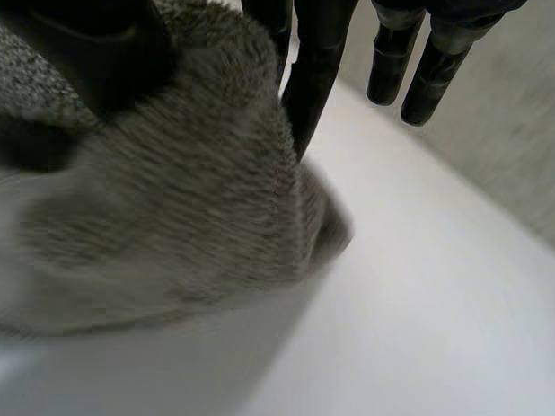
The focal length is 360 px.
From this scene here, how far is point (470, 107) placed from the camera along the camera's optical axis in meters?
0.54

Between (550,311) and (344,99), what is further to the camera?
(344,99)

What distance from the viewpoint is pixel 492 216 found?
0.53 m

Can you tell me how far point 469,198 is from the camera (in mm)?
540

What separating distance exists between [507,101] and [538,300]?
0.29 metres

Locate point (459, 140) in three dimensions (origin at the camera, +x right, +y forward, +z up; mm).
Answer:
(292, 566, 108)

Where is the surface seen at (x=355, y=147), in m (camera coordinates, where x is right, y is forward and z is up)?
(0.098, 0.447, 0.076)

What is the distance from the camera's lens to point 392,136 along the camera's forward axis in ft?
1.84

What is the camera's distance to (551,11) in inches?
18.11

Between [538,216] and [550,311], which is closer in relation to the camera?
[550,311]

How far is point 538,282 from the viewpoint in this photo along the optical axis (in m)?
0.43

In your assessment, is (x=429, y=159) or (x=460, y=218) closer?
(x=460, y=218)

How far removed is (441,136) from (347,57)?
20.6 centimetres

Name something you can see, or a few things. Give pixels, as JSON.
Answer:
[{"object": "towel", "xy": [189, 199]}]

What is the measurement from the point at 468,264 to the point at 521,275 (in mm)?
107

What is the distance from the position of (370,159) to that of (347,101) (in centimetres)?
16.9

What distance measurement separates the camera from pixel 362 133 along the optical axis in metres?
0.50

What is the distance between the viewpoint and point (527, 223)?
1.838ft
